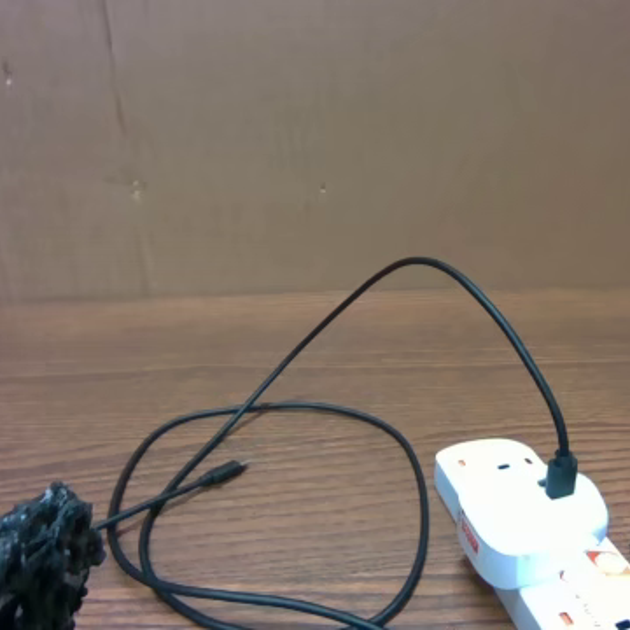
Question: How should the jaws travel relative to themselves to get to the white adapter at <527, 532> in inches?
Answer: 2.7 in right, 5.1 in down, 4.9 in forward

